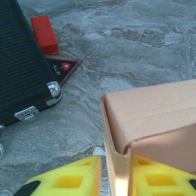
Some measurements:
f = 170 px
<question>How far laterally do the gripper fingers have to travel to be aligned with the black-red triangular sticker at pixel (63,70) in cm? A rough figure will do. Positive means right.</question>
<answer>-9</answer>
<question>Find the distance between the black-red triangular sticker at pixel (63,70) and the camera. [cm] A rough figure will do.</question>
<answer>28</answer>
